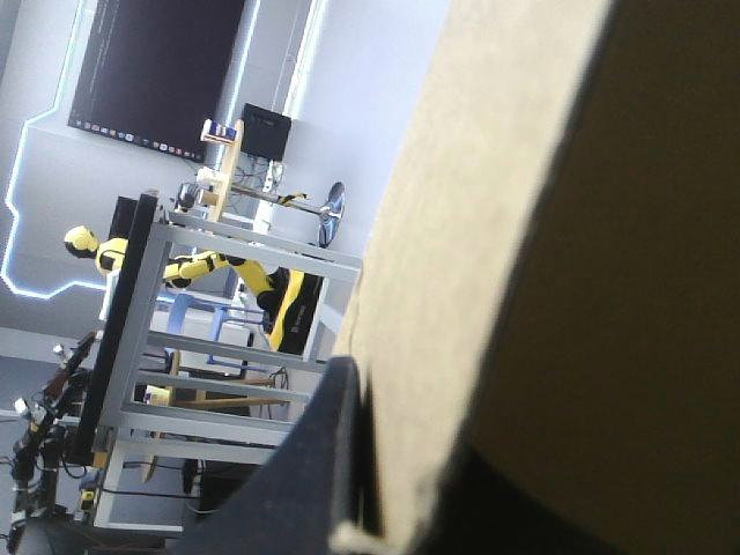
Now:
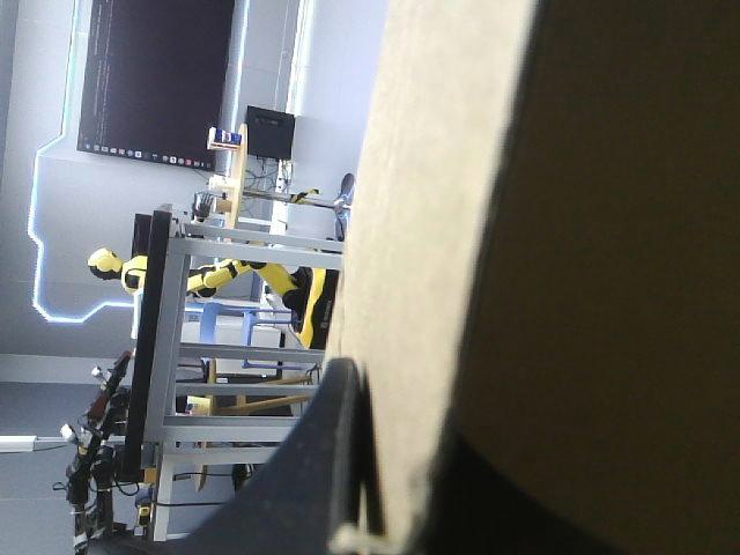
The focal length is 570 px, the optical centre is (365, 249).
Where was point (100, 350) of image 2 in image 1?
[62, 329]
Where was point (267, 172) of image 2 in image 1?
[257, 171]
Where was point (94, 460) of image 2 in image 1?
[44, 438]
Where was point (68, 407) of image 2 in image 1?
[24, 382]
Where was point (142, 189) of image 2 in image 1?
[128, 172]
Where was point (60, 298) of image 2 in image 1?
[29, 272]
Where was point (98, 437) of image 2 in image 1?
[52, 415]
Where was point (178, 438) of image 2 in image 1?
[133, 426]
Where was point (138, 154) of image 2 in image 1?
[128, 137]
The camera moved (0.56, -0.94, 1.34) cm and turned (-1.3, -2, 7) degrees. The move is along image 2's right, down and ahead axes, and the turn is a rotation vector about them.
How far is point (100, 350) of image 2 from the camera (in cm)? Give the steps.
Same point in image 1: (62, 329)
Lens distortion: small
With the camera's turn undone = (62, 329) rotated by (1.3, 2, -7) degrees = (99, 349)
Disparity in x = 99 - 100 = -1 px, too small to triangulate
Depth ≈ 569.4 cm
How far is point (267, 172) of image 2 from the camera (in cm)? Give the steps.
Same point in image 1: (257, 171)
Lens distortion: small
With the camera's turn undone = (257, 171) rotated by (1.3, 2, -7) degrees = (268, 171)
Disparity in x = 268 - 267 = 1 px, too small to triangulate
Depth ≈ 578.7 cm
